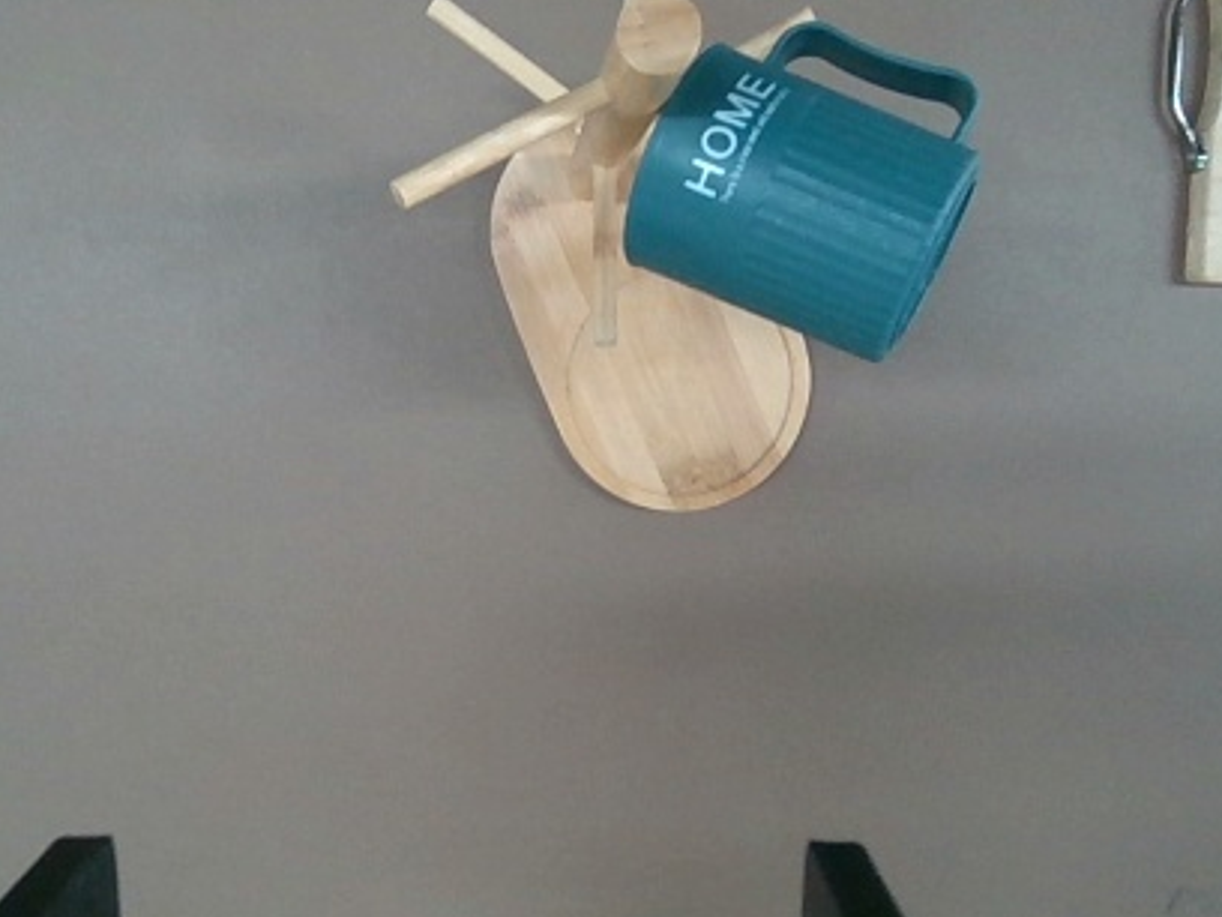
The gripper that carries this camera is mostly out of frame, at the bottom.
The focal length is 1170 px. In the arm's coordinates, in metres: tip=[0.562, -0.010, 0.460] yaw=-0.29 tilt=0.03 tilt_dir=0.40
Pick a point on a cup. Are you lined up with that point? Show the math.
Cup: at (786, 196)
Going straight down, the gripper lands at: (493, 529)
Gap right in the picture ≈ 0.098 m
Gap up in the picture ≈ 0.135 m
Picture right, in the arm's axes = (cos(yaw), sin(yaw)) = (cos(-0.29), sin(-0.29)) = (0.958, -0.286)
Picture up, in the arm's axes = (-sin(yaw), cos(yaw)) = (0.286, 0.958)
Move = gap right × picture right + gap up × picture up = 0.098 × (0.958, -0.286) + 0.135 × (0.286, 0.958) = (0.132, 0.101) m
Target = tip + move = (0.562, -0.010) + (0.132, 0.101) = (0.694, 0.091) m
Length of the move = √(0.132² + 0.101²) = 0.166 m
Lined up (within 0.02 m)? 0.166 ≥ 0.02, so no
